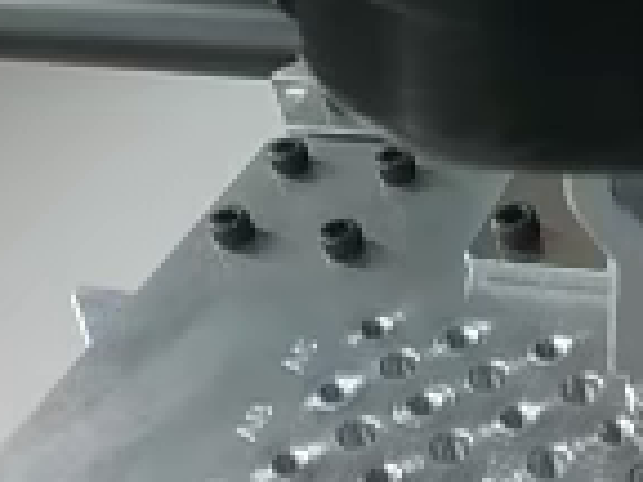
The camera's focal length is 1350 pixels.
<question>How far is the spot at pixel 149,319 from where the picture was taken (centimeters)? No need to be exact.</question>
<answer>32 cm</answer>
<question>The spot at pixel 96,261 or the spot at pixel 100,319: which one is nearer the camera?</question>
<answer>the spot at pixel 100,319</answer>
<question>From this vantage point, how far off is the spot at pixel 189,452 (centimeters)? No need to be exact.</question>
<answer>28 cm</answer>
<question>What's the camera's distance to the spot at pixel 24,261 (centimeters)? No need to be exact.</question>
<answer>170 cm</answer>
